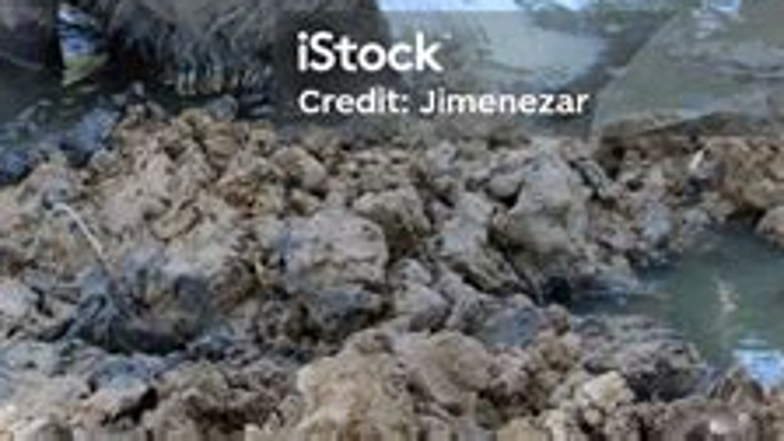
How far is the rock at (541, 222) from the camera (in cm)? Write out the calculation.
Edge pixels: (542, 154), (542, 272)
True span ≈ 26.5 cm
Span in pixels = 272 − 154 = 118 px
Focal length ≈ 2460 px
Distance from the camera = focal length × true span ÷ span in pixels = 2460 × 26.5 ÷ 118 = 552.5 cm
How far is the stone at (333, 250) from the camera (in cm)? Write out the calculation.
Edge pixels: (277, 252), (389, 252)
True span ≈ 23.7 cm
Span in pixels = 389 − 277 = 112 px
Distance from the camera = focal length × true span ÷ span in pixels = 2460 × 23.7 ÷ 112 = 520.6 cm
